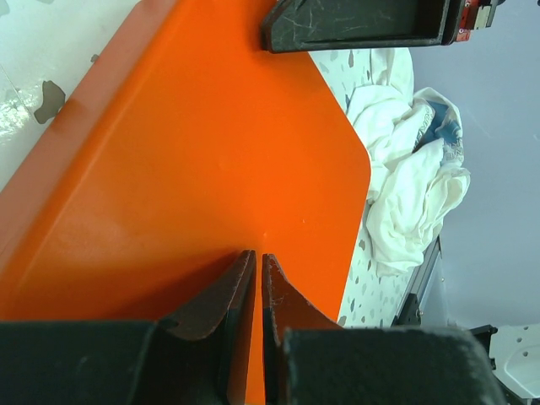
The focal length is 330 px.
Prompt: From the camera, how far is point (378, 308)?
Response: About 44.8 cm from the camera.

Prompt: Which sits closer to the camera, point (42, 178) or point (20, 79), in this frame?
Response: Point (42, 178) sits closer.

Prompt: How far apart, point to point, are point (42, 178) and point (229, 168)?
Response: 6.6 cm

Prompt: farther from camera: point (229, 168) than point (474, 175)?
Response: No.

Prompt: Looking at this photo, what's the depth of point (102, 59)?
Response: It's roughly 14.9 cm from the lens.

